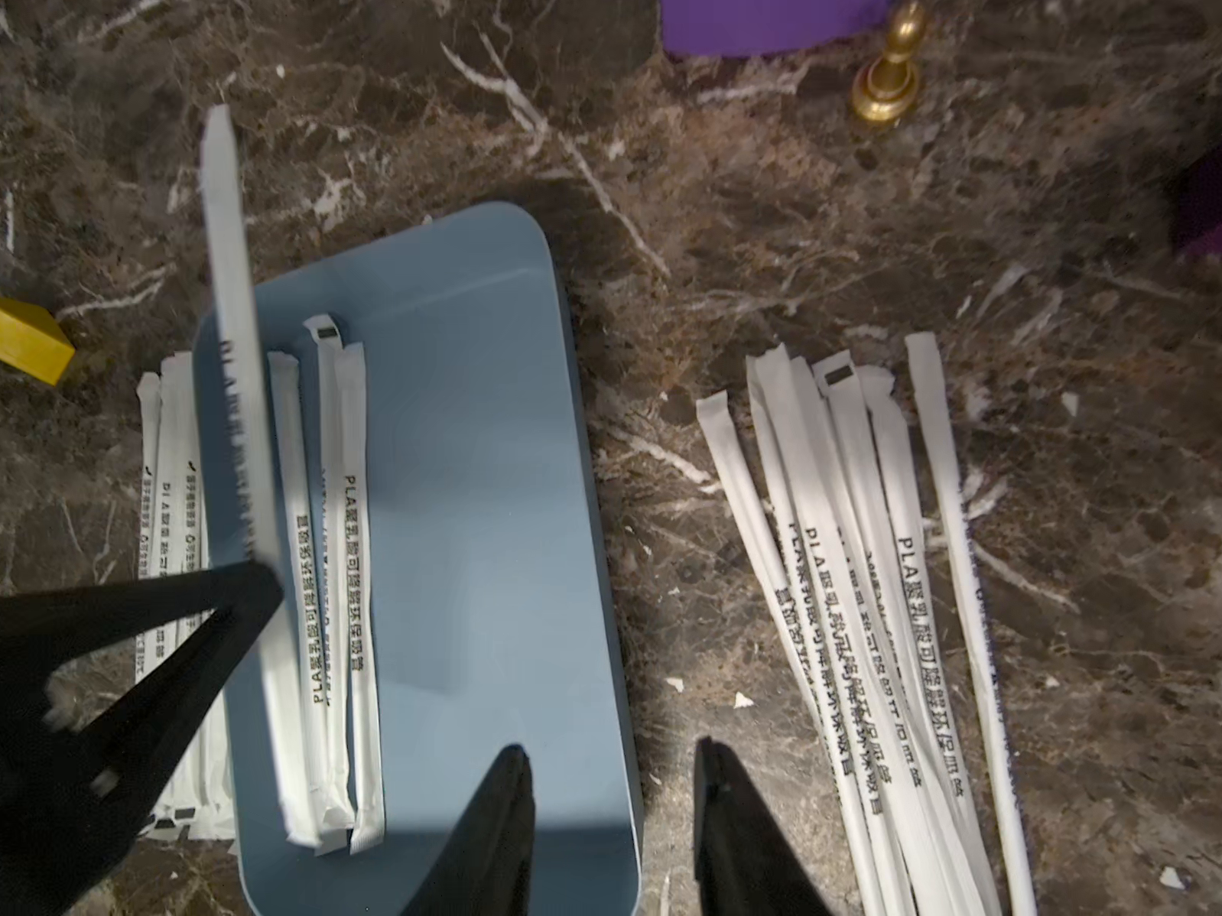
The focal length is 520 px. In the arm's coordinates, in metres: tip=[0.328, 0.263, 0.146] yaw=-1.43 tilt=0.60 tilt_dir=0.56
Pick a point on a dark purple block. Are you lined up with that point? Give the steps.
Dark purple block: at (719, 31)
Spot straight below the gripper: (692, 621)
Error right in the picture ≈ 0.015 m
Error up in the picture ≈ 0.222 m
Picture right, in the arm's axes = (cos(yaw), sin(yaw)) = (cos(-1.43), sin(-1.43)) = (0.140, -0.990)
Picture up, in the arm's axes = (-sin(yaw), cos(yaw)) = (0.990, 0.140)
Move = error right × picture right + error up × picture up = 0.015 × (0.140, -0.990) + 0.222 × (0.990, 0.140) = (0.222, 0.016) m
New position = tip + move = (0.328, 0.263) + (0.222, 0.016) = (0.550, 0.279) m
Distance to move = √(0.222² + 0.016²) = 0.223 m
Lined up (within 0.02 m)? 0.223 ≥ 0.02, so no
